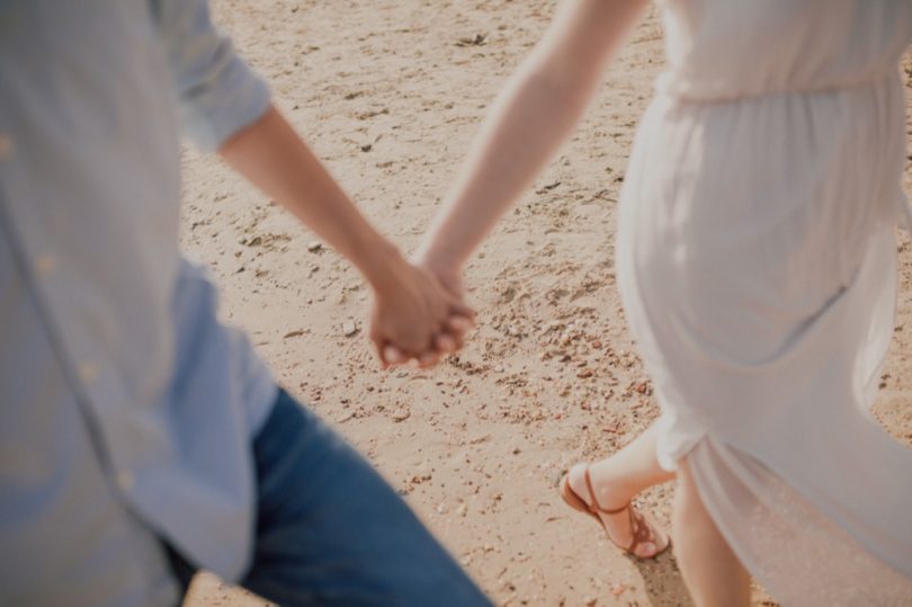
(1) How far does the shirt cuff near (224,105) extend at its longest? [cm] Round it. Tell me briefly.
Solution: The overall length of the shirt cuff near (224,105) works out to 12 centimeters.
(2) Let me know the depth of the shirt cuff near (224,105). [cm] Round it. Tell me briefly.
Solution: The shirt cuff near (224,105) lies at roughly 154 centimeters from the camera.
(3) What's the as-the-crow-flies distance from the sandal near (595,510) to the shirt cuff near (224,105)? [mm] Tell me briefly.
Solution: The sandal near (595,510) and the shirt cuff near (224,105) sit about 1054 millimeters from each other.
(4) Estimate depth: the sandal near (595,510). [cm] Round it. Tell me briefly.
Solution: Seen from the camera, the sandal near (595,510) lies at a depth of 220 centimeters.
